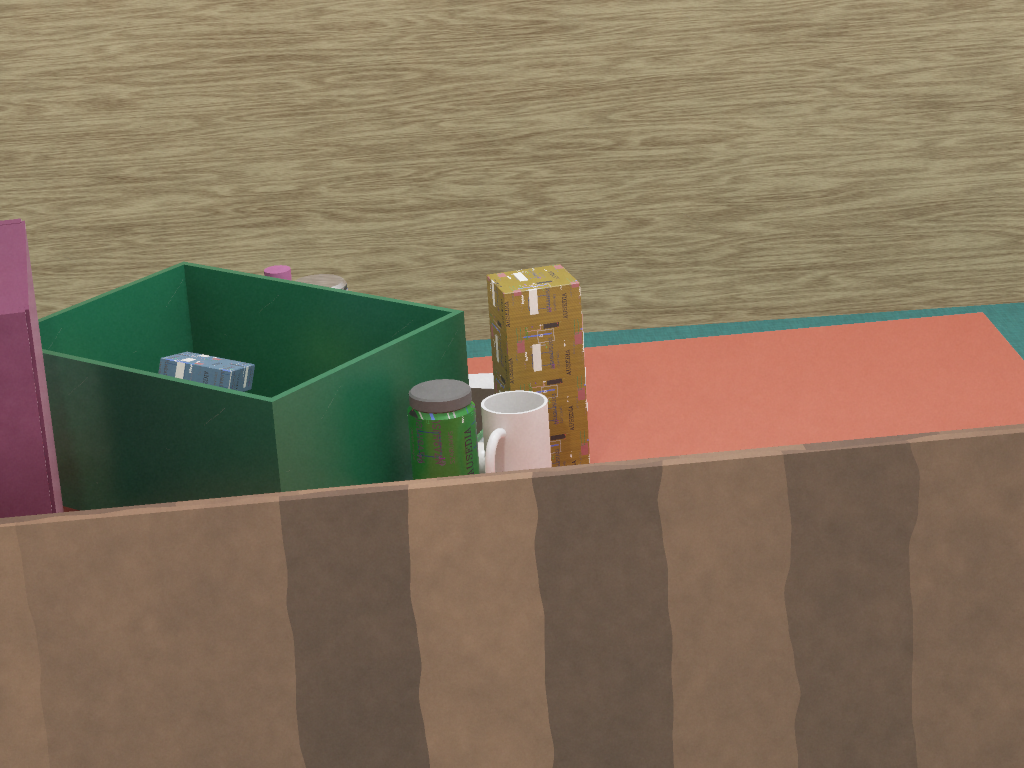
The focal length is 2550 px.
Operator: Is it the case that the surface at (834, 456) lies farther from the camera than the jar at pixel (442, 430)? (yes/no)
Robot: no
Operator: How far from the camera would you say the surface at (482, 350) is? In centimeters, please. Digits only.
Robot: 525
Operator: Report the point-to-point distance between the surface at (834, 456) and the jar at pixel (442, 430). In centimeters, please. Digits only.
Robot: 49
Operator: Which is nearer to the camera, would you say: the surface at (596, 370) or the mug at pixel (516, 431)?
Robot: mug at pixel (516, 431)
Operator: What's the straight distance from the mug at pixel (516, 431) over to the box at pixel (543, 350)? In centimeters, please. Digits only.
Robot: 11
Operator: For this image, determine the depth of the box at pixel (543, 350). In centimeters, please. Digits only.
Robot: 261
Operator: Depth reading at the surface at (75, 458)? In centimeters, please. Digits only.
Robot: 263
Operator: Estimate depth: the surface at (136, 422). In centimeters, please. Digits only.
Robot: 256
